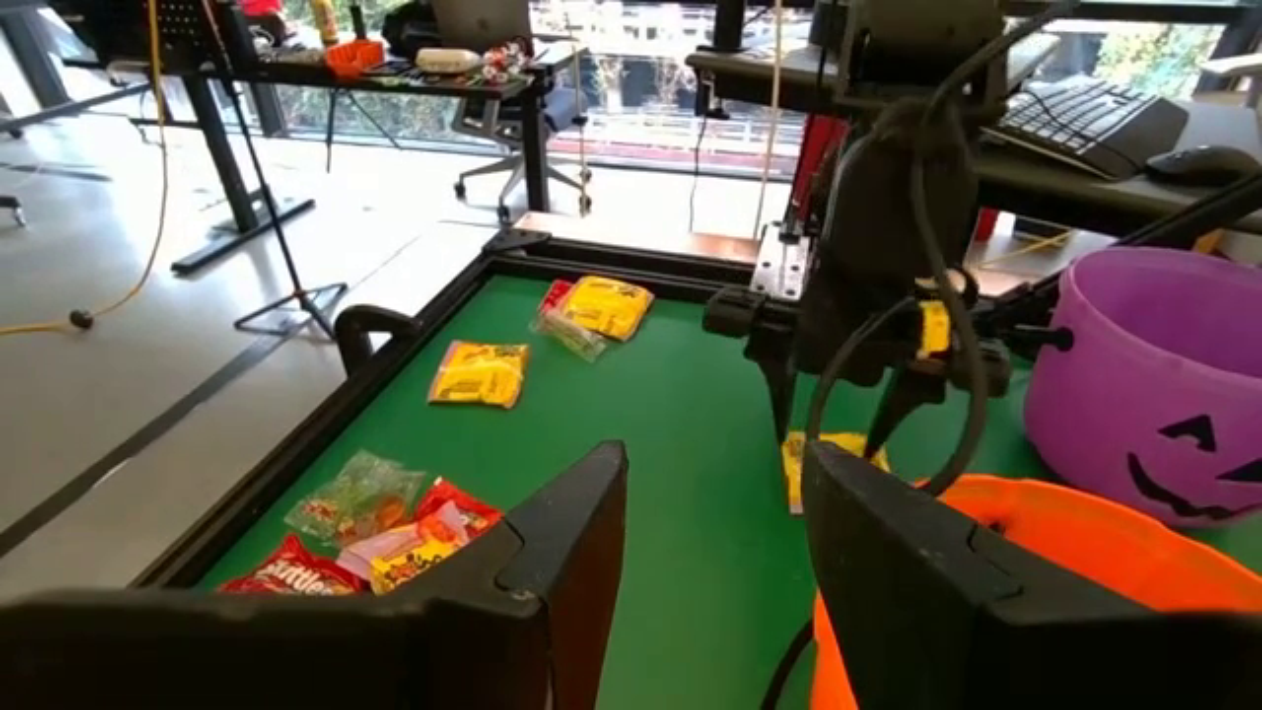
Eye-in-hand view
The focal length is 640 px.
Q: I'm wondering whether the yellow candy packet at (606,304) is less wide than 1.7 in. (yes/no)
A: No
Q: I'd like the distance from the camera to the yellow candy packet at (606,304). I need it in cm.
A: 62.3 cm
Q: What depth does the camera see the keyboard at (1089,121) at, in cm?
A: 87.2 cm
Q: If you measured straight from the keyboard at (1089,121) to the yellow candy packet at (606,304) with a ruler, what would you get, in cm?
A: 75.2 cm
